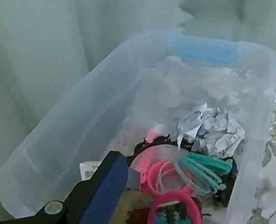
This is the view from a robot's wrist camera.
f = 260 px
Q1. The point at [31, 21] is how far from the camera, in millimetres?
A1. 322 mm.

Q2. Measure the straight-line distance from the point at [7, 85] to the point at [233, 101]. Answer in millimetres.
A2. 331 mm.

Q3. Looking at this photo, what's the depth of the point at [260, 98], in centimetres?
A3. 23.0 cm.

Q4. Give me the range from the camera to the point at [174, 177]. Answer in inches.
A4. 13.0 in.

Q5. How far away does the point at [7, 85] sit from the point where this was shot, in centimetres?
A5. 33.1 cm.

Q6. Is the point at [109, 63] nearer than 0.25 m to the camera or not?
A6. Nope.

